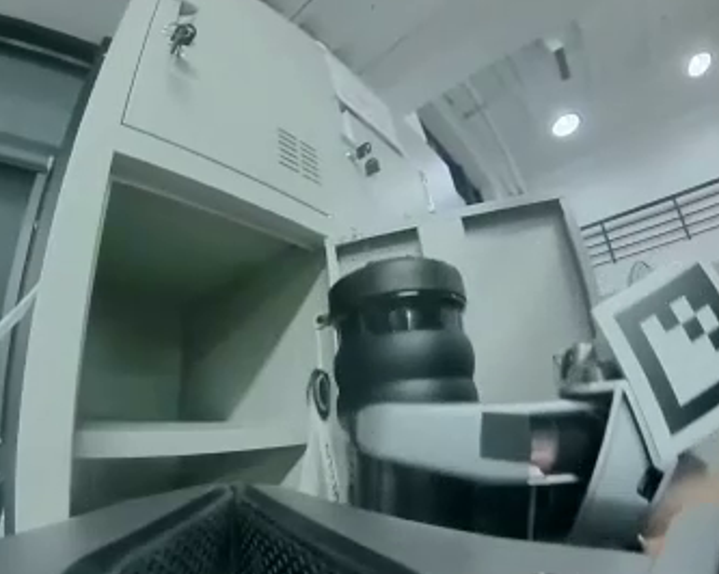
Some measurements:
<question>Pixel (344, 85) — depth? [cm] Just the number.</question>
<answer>63.8</answer>
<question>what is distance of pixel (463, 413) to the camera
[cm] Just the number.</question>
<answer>14.0</answer>
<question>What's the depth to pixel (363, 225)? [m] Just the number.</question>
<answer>0.489</answer>
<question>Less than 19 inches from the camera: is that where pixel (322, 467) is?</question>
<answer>yes</answer>
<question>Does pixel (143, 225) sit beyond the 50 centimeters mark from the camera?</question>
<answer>no</answer>
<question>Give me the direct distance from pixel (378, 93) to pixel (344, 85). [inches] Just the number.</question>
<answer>61.0</answer>
